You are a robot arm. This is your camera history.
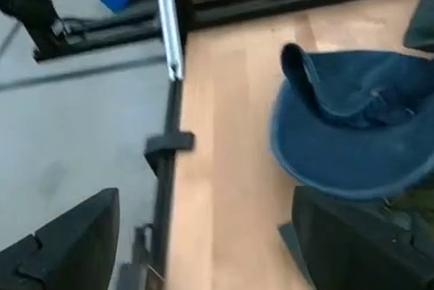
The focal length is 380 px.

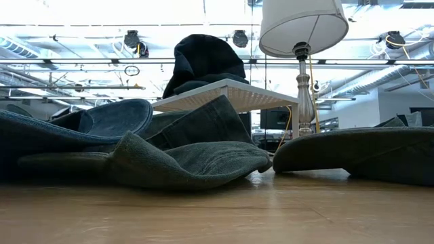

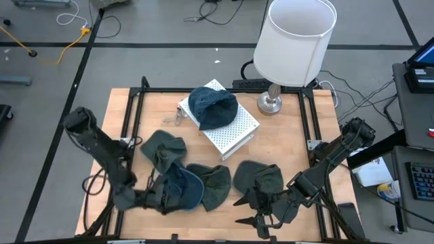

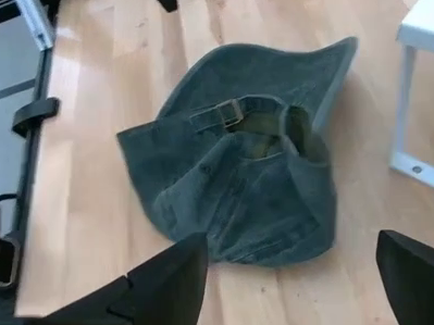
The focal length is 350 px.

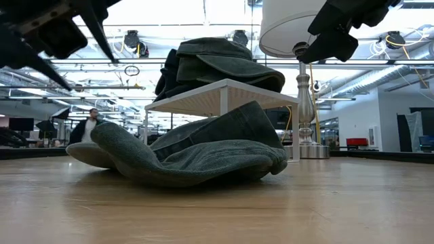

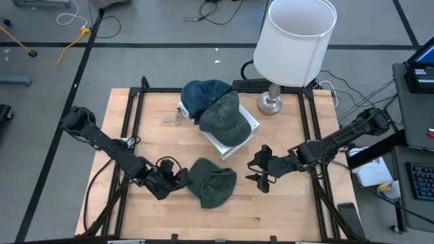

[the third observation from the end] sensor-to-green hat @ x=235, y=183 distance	0.286 m
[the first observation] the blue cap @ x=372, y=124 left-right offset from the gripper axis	Right 0.196 m
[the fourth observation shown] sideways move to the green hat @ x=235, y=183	Left 0.028 m
